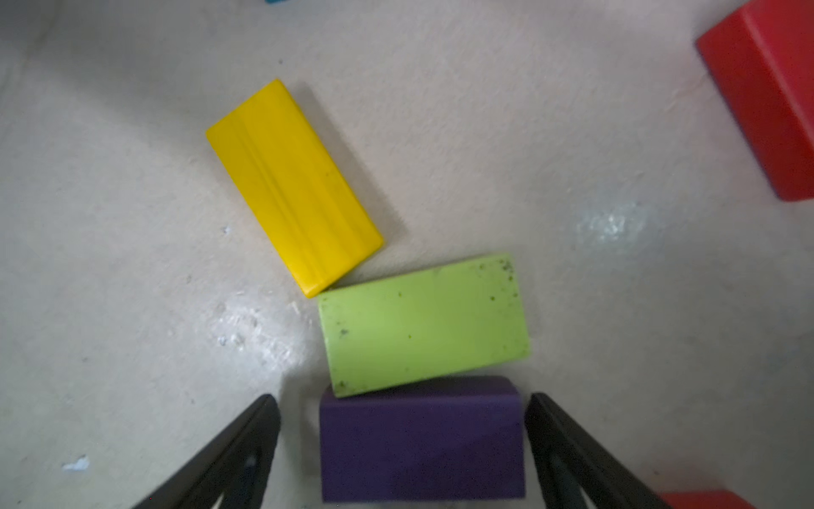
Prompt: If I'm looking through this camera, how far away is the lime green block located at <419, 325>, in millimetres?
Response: approx. 88 mm

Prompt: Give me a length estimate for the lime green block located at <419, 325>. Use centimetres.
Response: approx. 6.1 cm

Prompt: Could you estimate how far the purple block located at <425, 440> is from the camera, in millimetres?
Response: approx. 88 mm

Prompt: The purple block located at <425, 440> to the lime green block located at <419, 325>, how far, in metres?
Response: approx. 0.033 m

